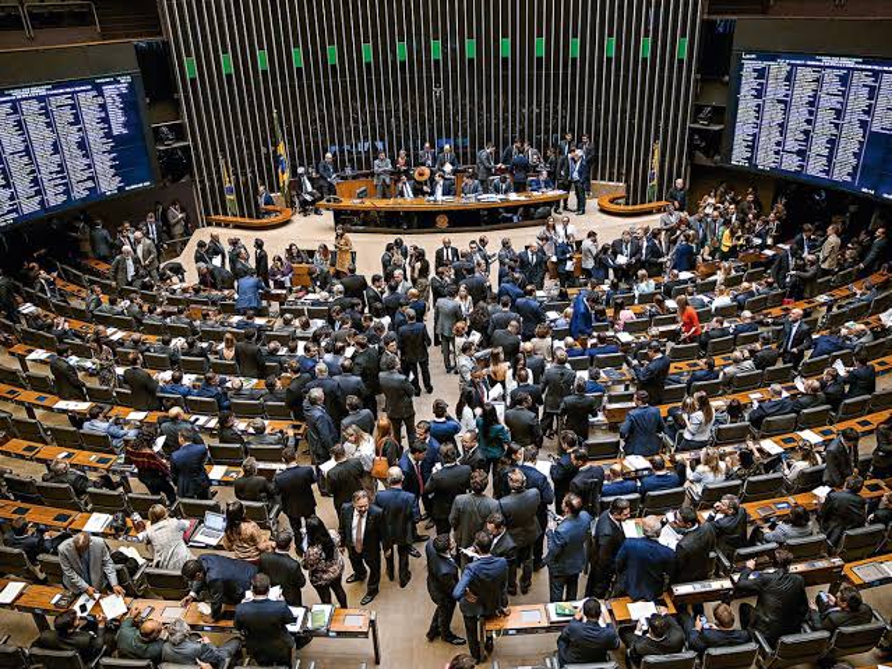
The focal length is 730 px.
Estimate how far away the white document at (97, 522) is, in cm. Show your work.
Endpoints: (81, 529), (112, 516)
Physical size ~ 33.2 cm
Size in the image = sqrt((112 - 81)**2 + (529 - 516)**2) = 34 px
Depth = focal length * physical size / size in the image = 730 * 33.2 / 34 = 712.8 cm
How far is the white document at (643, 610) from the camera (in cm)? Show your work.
Endpoints: (627, 610), (656, 610)
Physical size ~ 23.4 cm
Size in the image = 656 - 627 = 29 px
Depth = focal length * physical size / size in the image = 730 * 23.4 / 29 = 589.0 cm
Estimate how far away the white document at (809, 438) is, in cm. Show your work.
Endpoints: (795, 432), (824, 440)
Physical size ~ 33.2 cm
Size in the image = sqrt((824 - 795)**2 + (440 - 432)**2) = 30 px
Depth = focal length * physical size / size in the image = 730 * 33.2 / 30 = 807.9 cm
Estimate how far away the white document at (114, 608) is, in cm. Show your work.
Endpoints: (101, 611), (124, 601)
Physical size ~ 20.8 cm
Size in the image = sqrt((124 - 101)**2 + (611 - 601)**2) = 25 px
Depth = focal length * physical size / size in the image = 730 * 20.8 / 25 = 607.4 cm
